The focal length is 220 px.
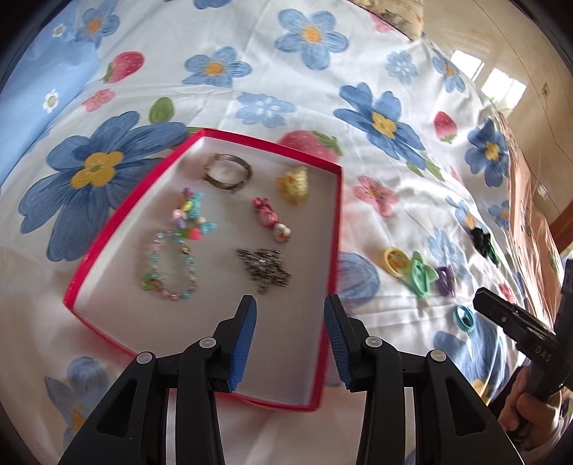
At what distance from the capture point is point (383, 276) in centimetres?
22.3

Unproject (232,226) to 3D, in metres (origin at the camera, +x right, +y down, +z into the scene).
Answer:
(-0.057, -0.017, 0.217)

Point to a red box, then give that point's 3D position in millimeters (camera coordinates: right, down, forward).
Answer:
(337,222), at (49, -22, 223)

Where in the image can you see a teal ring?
[464, 317]

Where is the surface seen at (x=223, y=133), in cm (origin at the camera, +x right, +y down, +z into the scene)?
(-9.4, -15.7, 27.6)

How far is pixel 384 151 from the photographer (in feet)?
1.33

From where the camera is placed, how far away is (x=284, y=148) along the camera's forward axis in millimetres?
282

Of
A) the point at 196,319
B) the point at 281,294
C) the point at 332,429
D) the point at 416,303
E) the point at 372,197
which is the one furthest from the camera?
the point at 372,197

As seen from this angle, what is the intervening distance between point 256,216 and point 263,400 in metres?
0.17

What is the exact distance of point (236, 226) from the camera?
0.715 feet

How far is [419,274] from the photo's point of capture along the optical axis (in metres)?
0.23

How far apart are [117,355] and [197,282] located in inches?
3.76

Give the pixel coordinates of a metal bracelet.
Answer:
[227,172]

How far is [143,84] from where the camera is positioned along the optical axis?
0.942 feet

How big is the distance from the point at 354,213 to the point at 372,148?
207 mm

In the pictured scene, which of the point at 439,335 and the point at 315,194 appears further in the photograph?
the point at 315,194

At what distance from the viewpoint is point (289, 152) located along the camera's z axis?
11.22 inches

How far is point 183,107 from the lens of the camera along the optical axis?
0.984ft

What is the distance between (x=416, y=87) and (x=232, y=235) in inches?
25.34

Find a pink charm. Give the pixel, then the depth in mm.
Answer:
[272, 220], 216 mm

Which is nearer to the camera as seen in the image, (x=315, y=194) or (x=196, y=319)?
(x=196, y=319)
